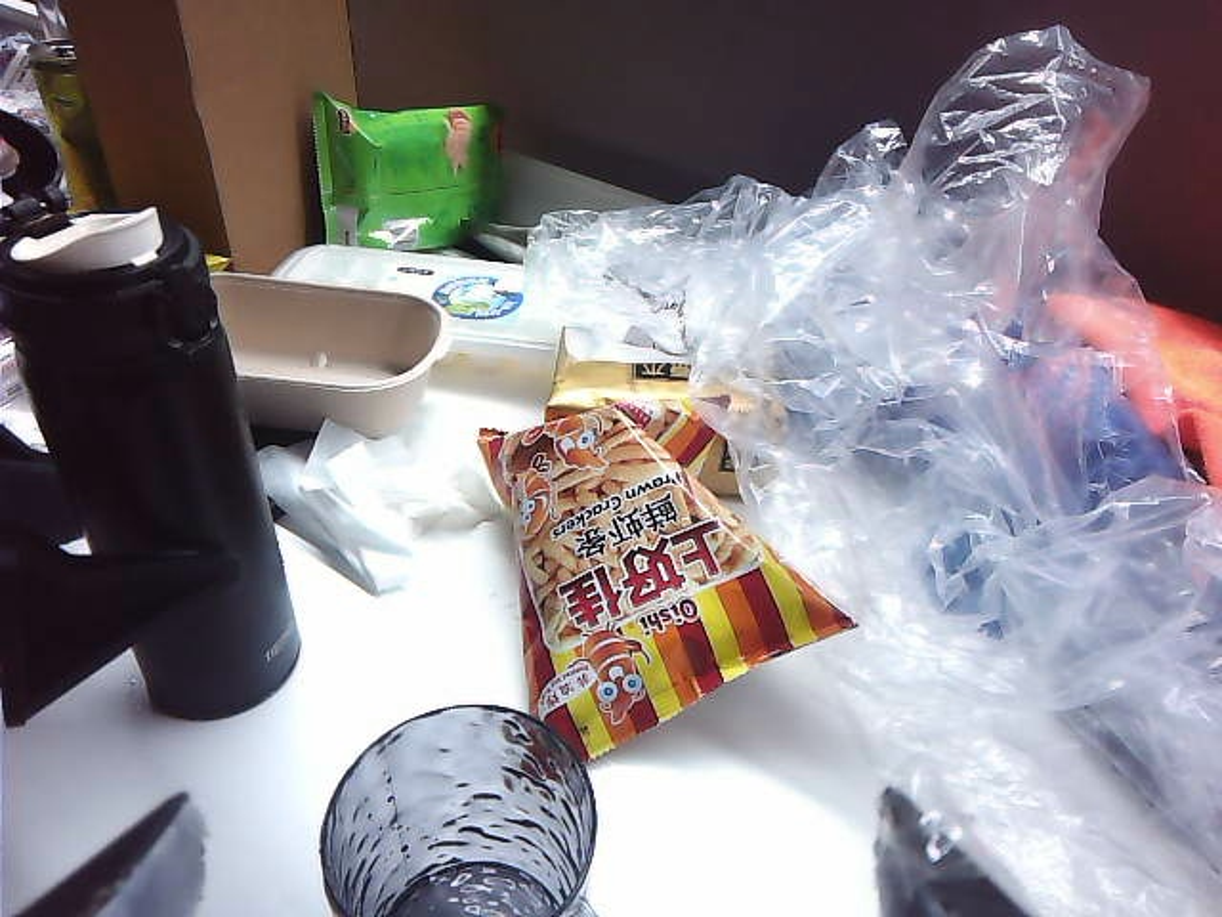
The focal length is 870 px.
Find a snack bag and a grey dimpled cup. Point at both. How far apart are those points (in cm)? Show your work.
Snack bag: pixel (655, 600), depth ≈ 37.8 cm
Grey dimpled cup: pixel (461, 816), depth ≈ 30.6 cm
Offset across the image ≈ 9.5 cm
Depth offset = 37.8 − 30.6 = 7.2 cm
Total distance = √(offset across the image² + depth offset²) = √(9.5² + 7.2²) = 11.9 cm
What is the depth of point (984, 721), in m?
0.395
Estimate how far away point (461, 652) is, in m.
0.413
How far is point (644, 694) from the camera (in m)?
0.370
